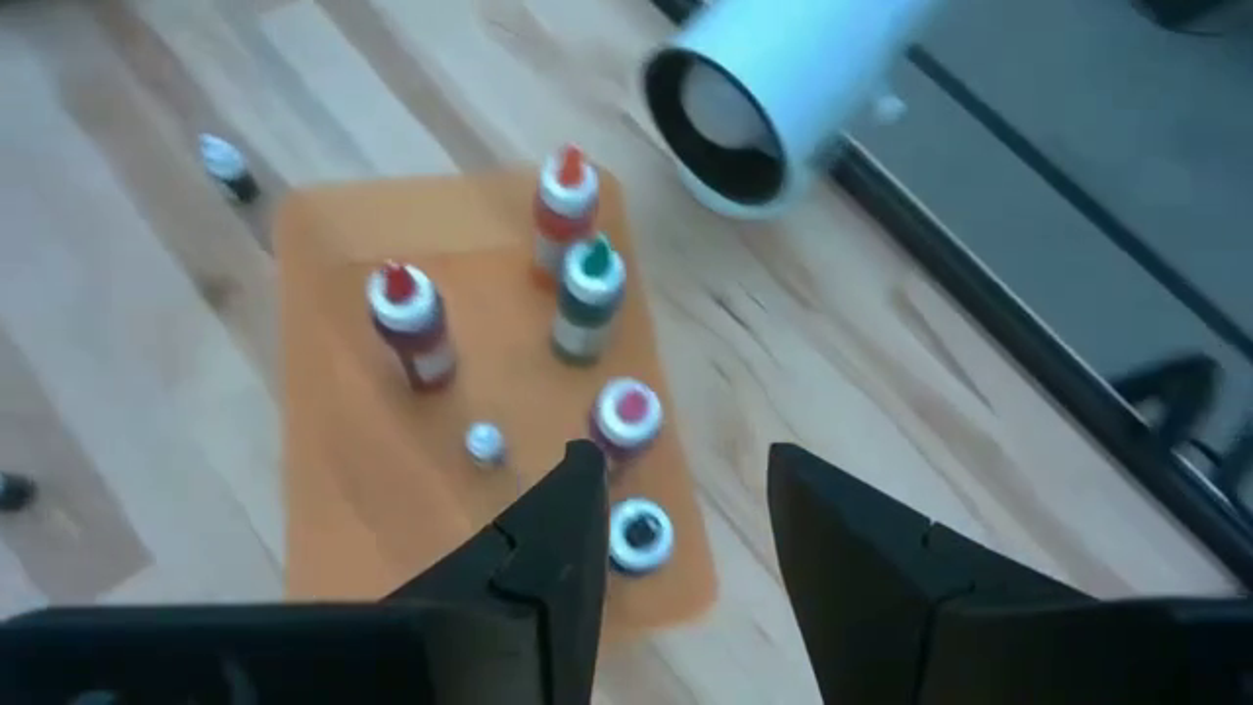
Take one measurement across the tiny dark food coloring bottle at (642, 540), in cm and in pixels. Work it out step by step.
Actual size: about 3.2 cm
Opposite edges: (642, 498), (642, 574)
Size in the image = 574 - 498 = 76 px
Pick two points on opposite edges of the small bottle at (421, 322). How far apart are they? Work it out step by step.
Actual size: about 3.1 cm
Opposite edges: (380, 333), (445, 317)
Size in the image = sqrt((445 - 380)^2 + (333 - 317)^2) = 67 px
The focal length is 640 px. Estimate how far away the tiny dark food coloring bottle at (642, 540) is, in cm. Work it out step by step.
Distance = focal length * actual size / size in the image = 640 * 3.2 / 76 = 26.9 cm
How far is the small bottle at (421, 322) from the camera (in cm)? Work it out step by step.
Distance = focal length * actual size / size in the image = 640 * 3.1 / 67 = 29.6 cm
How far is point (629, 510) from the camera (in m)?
0.27
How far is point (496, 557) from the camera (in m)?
0.07
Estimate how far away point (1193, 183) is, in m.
1.90
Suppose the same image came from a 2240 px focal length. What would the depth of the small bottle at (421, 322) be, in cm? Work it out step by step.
Distance = focal length * actual size / size in the image = 2240 * 3.1 / 67 = 103.6 cm
